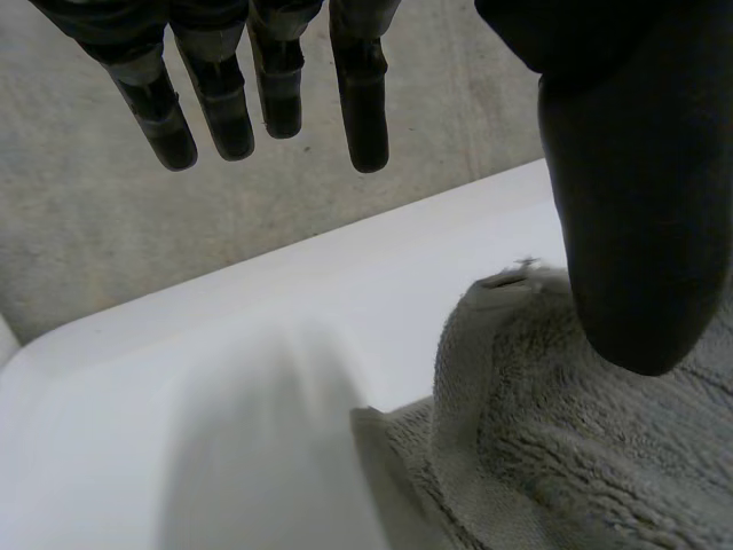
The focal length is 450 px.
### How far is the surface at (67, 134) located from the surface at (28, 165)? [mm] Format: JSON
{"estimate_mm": 58}

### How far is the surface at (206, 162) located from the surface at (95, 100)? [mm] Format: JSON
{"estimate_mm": 139}

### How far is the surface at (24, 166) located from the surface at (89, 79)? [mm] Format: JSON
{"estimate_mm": 127}

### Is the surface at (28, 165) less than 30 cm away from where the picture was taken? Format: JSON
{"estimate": false}

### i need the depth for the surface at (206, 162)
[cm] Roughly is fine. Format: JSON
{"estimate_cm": 59}

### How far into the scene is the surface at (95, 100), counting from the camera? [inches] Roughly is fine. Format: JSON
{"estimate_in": 20}

